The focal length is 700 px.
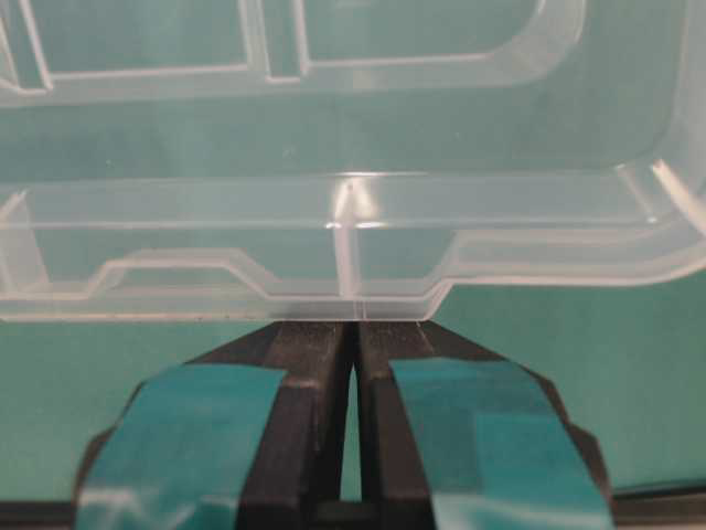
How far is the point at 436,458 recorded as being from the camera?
2.75 inches

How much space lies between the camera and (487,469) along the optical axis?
68 millimetres
